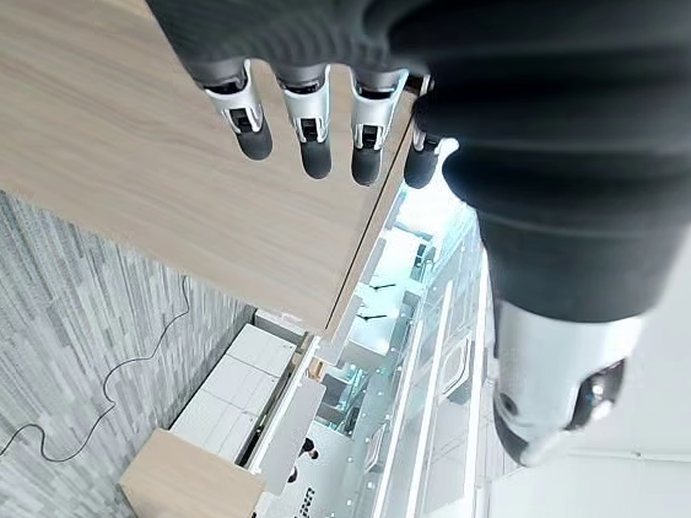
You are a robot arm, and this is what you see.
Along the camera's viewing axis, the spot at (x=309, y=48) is 76 millimetres out.
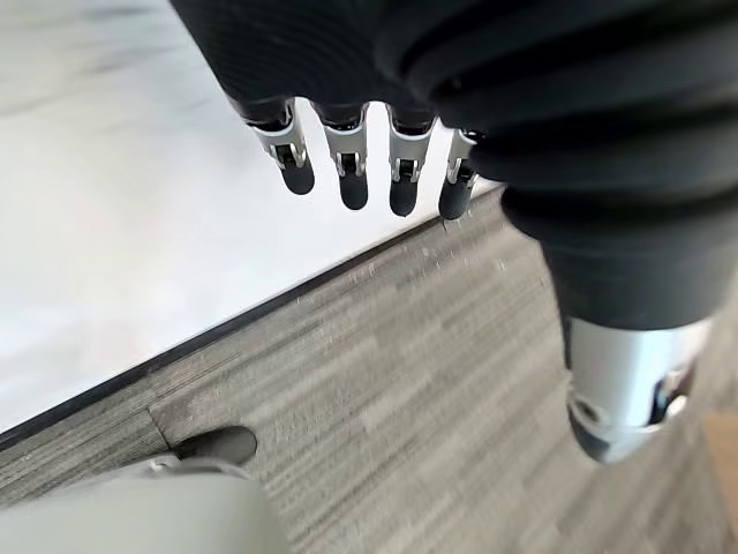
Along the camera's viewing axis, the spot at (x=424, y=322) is 690 millimetres out.
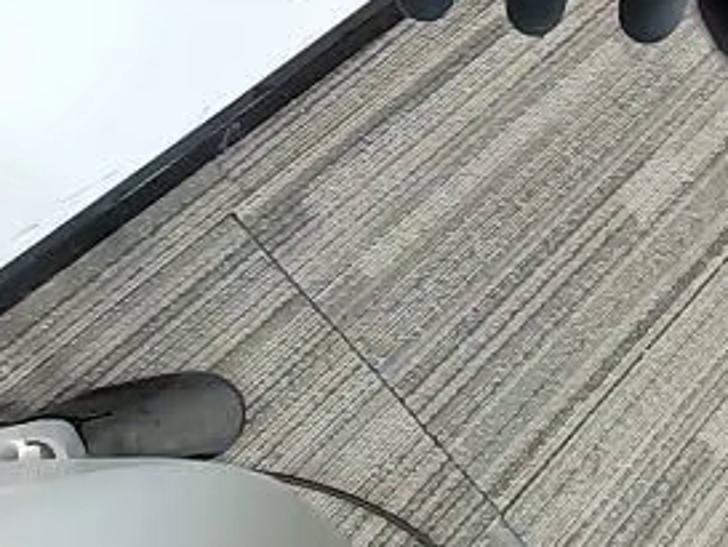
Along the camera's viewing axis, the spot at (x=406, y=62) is 649 millimetres out.
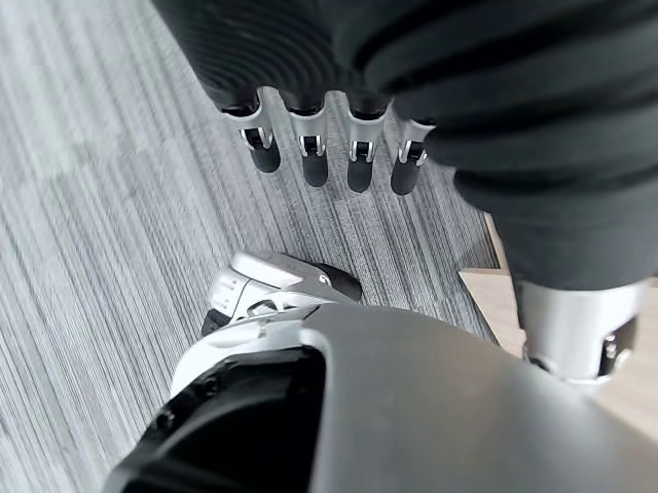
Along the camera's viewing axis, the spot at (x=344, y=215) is 613 millimetres out.
